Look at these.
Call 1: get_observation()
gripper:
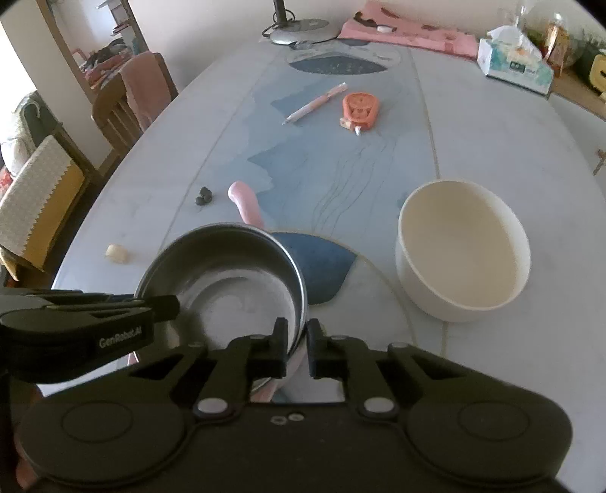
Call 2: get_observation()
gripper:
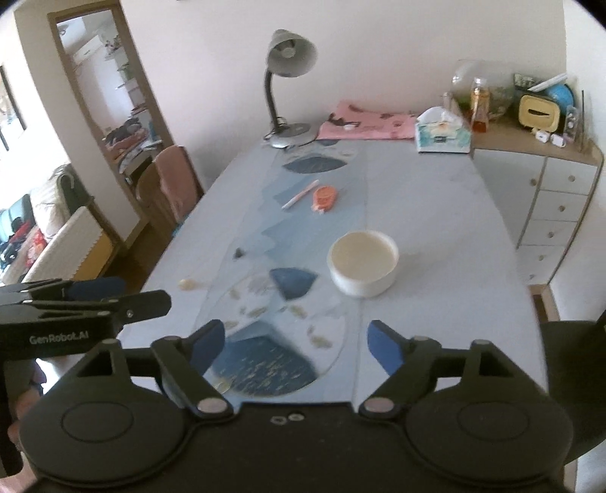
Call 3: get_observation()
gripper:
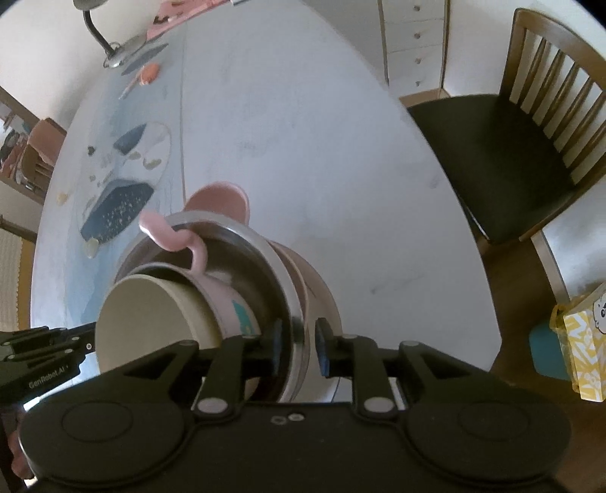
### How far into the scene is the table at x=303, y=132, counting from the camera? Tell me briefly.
Roughly 0.33 m.

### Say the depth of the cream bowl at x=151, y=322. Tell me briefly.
0.16 m, roughly.

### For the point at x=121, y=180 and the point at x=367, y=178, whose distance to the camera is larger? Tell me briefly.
Looks like the point at x=121, y=180.

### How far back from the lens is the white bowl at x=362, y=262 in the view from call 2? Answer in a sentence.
It's about 0.48 m away.

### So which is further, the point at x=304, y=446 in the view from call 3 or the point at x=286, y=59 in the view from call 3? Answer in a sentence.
That would be the point at x=286, y=59 in the view from call 3.

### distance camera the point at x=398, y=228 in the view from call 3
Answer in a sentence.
Its depth is about 0.26 m.

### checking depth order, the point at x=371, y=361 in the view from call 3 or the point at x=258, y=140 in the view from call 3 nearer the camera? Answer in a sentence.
The nearer one is the point at x=371, y=361 in the view from call 3.

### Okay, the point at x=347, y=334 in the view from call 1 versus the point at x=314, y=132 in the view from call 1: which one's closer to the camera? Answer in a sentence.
The point at x=347, y=334 in the view from call 1 is the nearer one.

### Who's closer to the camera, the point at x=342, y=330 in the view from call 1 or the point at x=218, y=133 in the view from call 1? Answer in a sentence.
I'd say the point at x=342, y=330 in the view from call 1.

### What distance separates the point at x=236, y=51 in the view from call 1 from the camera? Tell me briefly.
0.57 m, roughly.

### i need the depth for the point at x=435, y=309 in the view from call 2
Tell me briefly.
Close to 0.41 m.

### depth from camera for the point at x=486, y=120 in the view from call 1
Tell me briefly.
Approximately 0.33 m.

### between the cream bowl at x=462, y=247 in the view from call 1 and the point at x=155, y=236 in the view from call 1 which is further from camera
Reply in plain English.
The point at x=155, y=236 in the view from call 1, I'd say.

